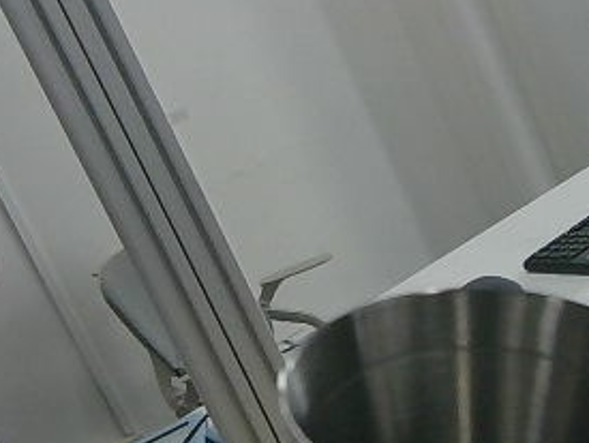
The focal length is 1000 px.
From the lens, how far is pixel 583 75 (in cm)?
252.0

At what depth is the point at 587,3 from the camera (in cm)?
240.7

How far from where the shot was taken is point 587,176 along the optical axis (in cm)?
164.6

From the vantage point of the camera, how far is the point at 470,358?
0.615ft

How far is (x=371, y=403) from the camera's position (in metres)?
0.18

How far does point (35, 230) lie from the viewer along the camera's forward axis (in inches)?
100.53

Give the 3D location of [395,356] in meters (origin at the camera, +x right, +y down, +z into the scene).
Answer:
(0.019, 0.025, 0.187)

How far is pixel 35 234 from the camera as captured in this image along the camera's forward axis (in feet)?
8.38

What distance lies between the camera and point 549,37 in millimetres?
2549

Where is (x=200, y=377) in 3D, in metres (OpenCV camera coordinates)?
(-0.064, 0.107, 0.698)

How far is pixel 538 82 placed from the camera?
2648mm

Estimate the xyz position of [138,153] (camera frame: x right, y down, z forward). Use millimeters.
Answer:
(-103, -46, 677)

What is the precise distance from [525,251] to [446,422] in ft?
4.16

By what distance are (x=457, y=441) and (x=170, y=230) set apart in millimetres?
512
